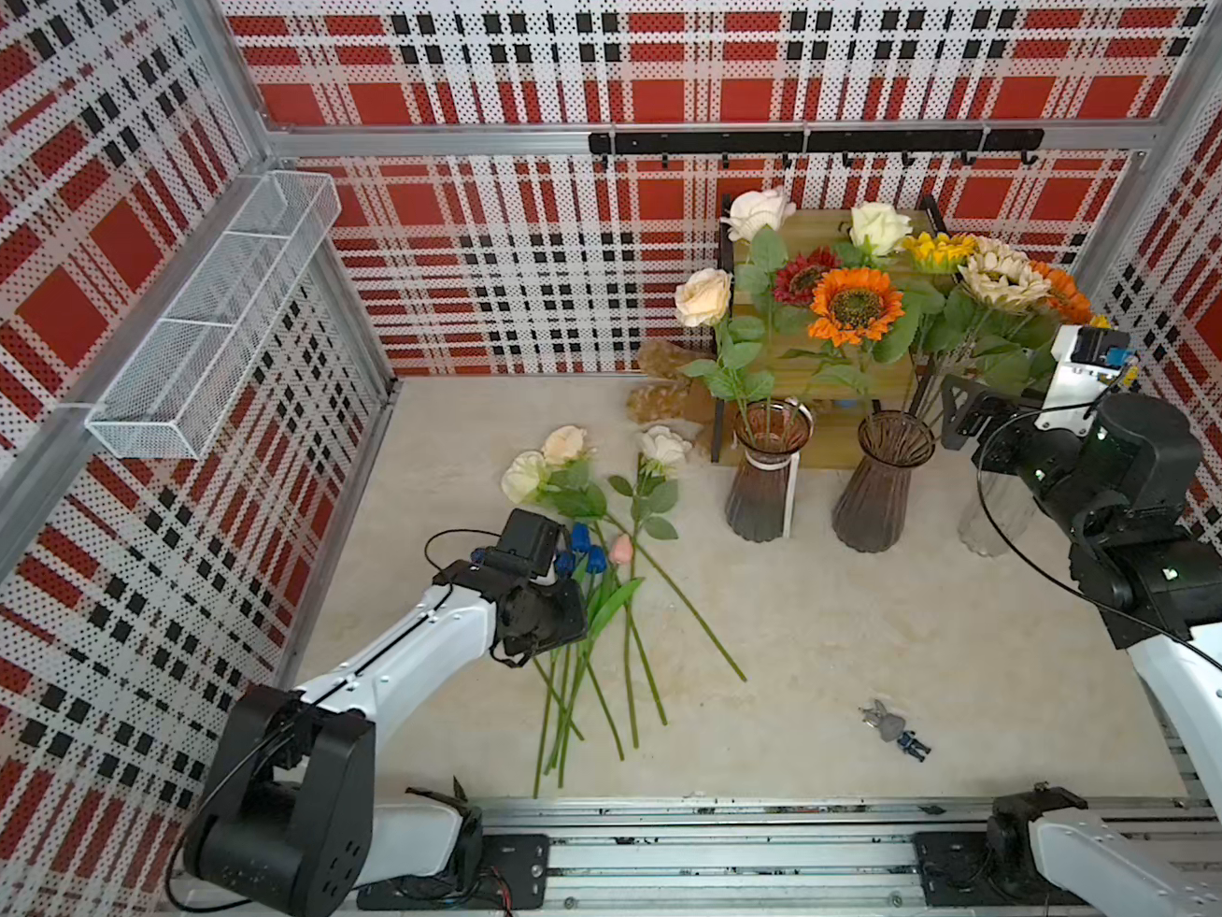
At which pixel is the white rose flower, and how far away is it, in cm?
(879, 228), 80.1 cm
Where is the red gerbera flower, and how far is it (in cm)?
(794, 278), 79.2 cm
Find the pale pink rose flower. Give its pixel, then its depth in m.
(760, 215), 0.796 m
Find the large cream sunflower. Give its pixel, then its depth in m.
(998, 270), 0.756 m
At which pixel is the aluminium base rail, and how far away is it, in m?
(916, 854), 0.759 m
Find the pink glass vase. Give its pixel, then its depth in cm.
(770, 434), 93.5 cm
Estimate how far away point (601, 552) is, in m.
1.00
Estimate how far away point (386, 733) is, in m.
0.49
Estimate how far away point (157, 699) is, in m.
0.74
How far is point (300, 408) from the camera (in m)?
1.03
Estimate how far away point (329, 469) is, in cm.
111.8
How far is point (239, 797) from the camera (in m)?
0.43
